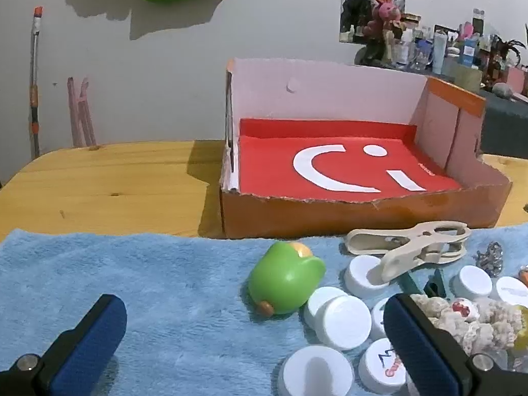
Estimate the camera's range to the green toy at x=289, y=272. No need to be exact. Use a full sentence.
Looking through the camera, the green toy at x=289, y=272 is about 168 millimeters away.
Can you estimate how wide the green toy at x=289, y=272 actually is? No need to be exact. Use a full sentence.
The breadth of the green toy at x=289, y=272 is about 46 millimeters.
